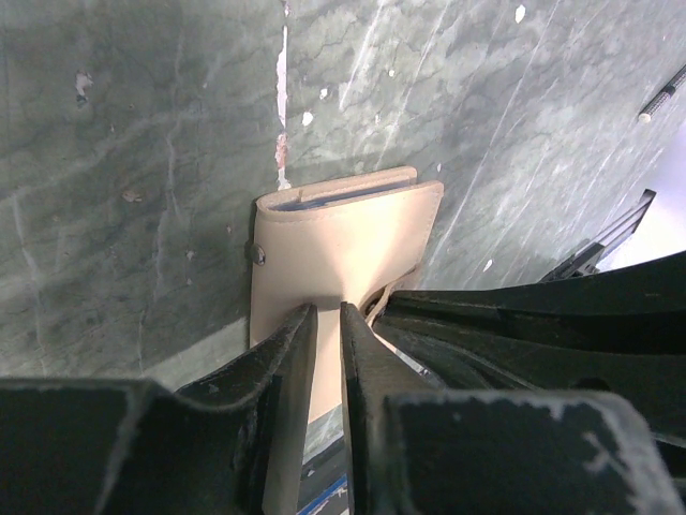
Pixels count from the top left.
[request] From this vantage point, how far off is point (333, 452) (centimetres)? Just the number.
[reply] 26.5
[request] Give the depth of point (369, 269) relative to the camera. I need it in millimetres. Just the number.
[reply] 153
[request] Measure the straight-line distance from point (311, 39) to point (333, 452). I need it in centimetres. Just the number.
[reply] 23.7
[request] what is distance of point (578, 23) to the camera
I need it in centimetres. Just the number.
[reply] 20.8
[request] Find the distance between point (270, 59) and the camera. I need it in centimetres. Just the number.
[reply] 10.7
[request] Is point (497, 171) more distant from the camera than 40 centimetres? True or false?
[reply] false
